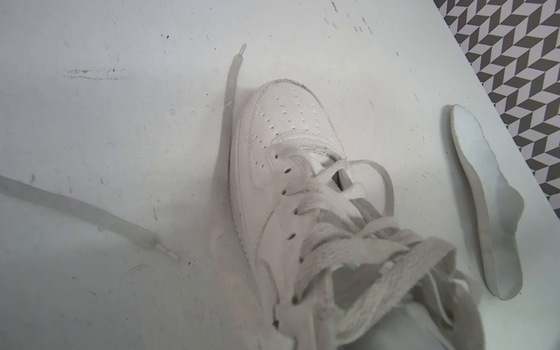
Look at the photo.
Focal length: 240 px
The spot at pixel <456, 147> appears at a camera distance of 35.6 centimetres.
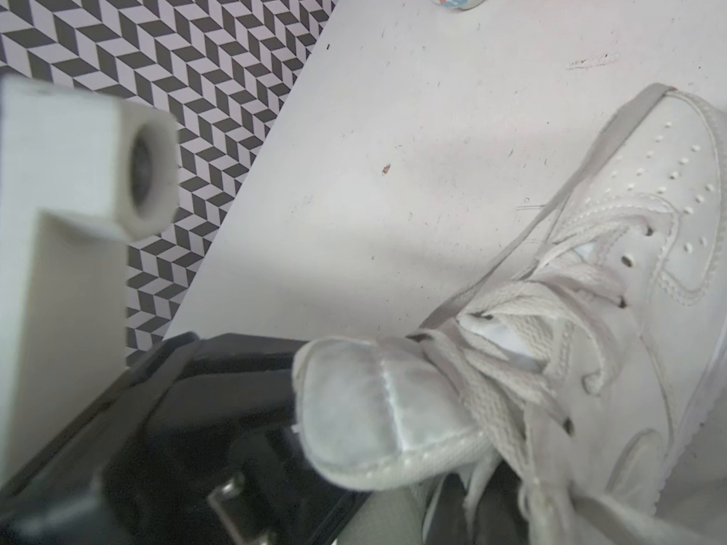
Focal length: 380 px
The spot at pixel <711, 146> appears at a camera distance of 13.4 centimetres.
